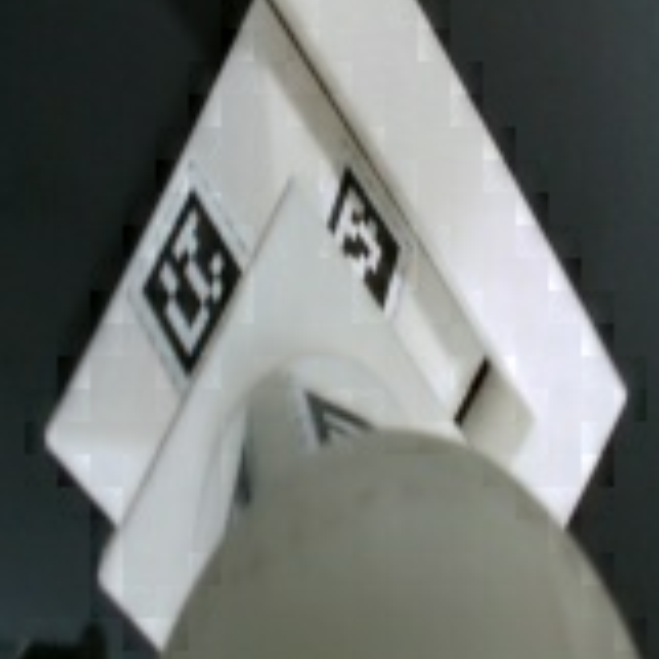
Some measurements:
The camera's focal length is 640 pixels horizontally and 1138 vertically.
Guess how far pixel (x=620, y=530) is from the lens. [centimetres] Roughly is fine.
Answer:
22 centimetres
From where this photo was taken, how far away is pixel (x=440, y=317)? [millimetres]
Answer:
179 millimetres
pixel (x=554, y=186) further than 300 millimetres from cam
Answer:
no
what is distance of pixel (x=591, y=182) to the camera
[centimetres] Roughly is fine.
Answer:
20 centimetres
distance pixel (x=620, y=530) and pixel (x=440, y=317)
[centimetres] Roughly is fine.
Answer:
9 centimetres
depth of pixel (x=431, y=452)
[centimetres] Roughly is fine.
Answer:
6 centimetres
